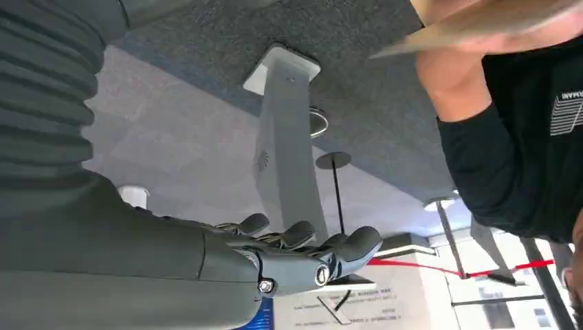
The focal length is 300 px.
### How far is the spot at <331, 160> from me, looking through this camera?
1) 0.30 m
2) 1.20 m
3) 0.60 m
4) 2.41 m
4)

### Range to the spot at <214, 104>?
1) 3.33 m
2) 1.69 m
2)

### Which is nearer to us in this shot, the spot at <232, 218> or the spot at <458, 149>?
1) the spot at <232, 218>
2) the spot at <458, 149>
2)

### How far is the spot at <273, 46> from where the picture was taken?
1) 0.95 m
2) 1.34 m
2)

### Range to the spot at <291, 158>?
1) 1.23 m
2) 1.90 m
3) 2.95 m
1)

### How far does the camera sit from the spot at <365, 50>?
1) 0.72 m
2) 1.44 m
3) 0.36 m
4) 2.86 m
2)

